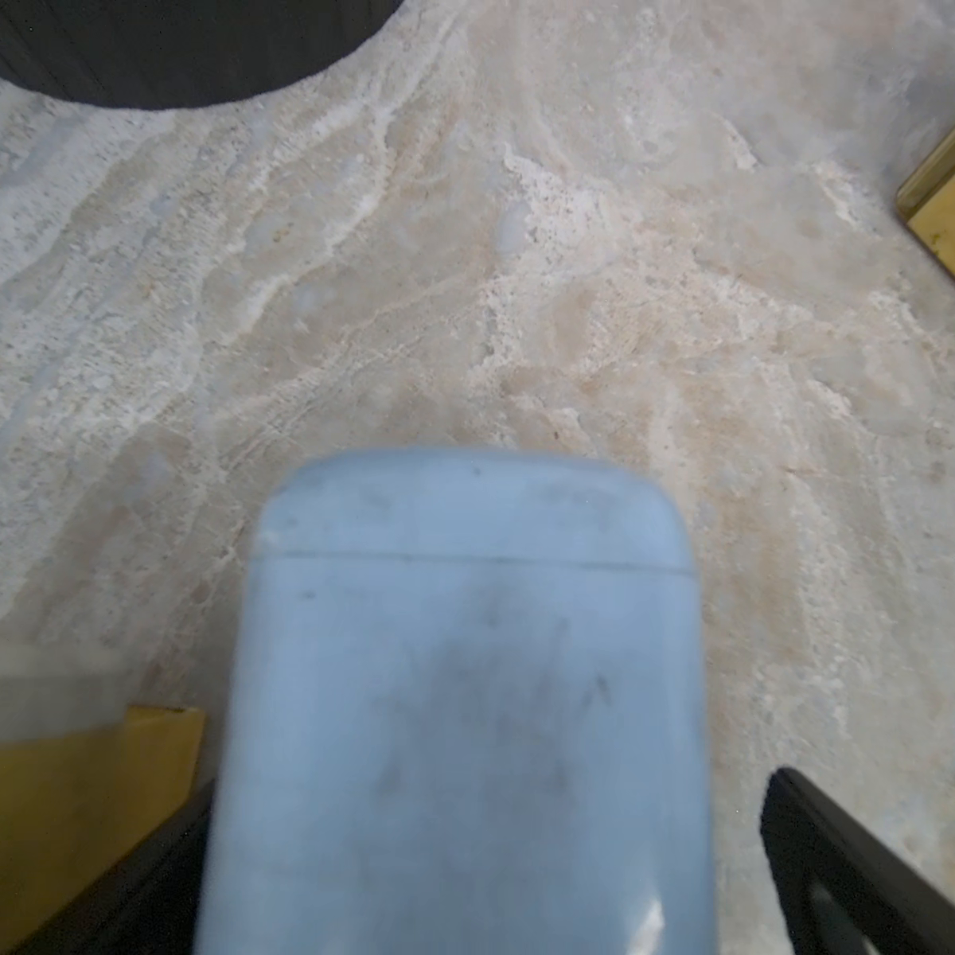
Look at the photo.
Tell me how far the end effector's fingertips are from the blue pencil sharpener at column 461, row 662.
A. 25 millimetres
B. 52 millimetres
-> B. 52 millimetres
